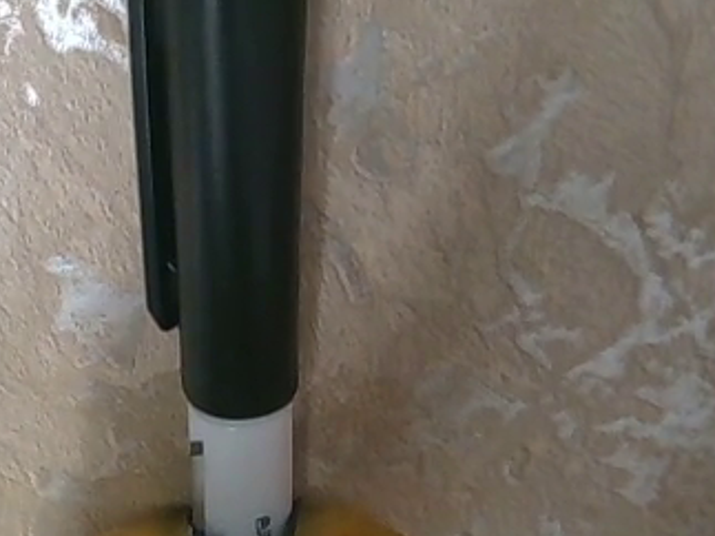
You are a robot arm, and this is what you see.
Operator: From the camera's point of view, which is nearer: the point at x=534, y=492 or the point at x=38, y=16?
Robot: The point at x=38, y=16
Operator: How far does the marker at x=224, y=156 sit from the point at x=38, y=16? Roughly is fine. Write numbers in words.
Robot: Two centimetres
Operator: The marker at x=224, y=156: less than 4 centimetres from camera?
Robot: Nope
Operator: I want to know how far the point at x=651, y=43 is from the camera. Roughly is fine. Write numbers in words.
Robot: Eight centimetres
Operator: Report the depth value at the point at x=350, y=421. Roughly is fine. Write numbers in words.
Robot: Nine centimetres
